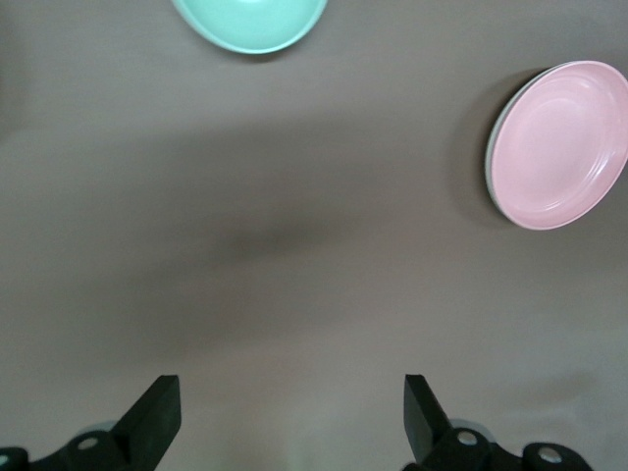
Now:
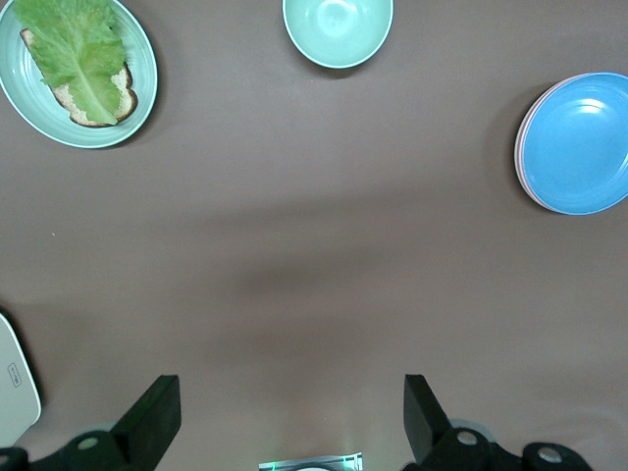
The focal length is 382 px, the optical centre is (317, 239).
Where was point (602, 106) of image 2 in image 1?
[584, 103]
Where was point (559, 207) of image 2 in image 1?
[527, 219]
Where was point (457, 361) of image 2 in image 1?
hidden
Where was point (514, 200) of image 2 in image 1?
[478, 211]
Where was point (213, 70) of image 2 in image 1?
[72, 47]
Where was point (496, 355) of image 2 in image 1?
[450, 372]
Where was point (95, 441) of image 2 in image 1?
on the gripper
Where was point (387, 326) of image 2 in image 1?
[332, 355]
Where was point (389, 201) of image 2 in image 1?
[331, 219]
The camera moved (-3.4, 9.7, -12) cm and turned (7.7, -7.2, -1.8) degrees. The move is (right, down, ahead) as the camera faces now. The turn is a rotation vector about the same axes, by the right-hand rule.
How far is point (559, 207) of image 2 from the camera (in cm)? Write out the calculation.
Match in image 1: (527, 219)
Lens distortion: small
Corrected for the turn = (527, 219) rotated by (-7.7, 7.2, 1.8) degrees = (595, 279)
Shift in y = 279 − 207 = 72 px
Pixels from centre = 279 − 239 = 40 px
Depth = (focal length × move down − pixels from centre × move ahead) ÷ shift = (382 × 9.7 − 40 × (-12)) ÷ 72 = (3705.4 − (-480)) ÷ 72 = 4185.4 ÷ 72 = 58.1 cm
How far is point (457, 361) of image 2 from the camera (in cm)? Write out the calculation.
Match in image 1: hidden, so can't triangulate
Depth by eye ≈ 66.8 cm
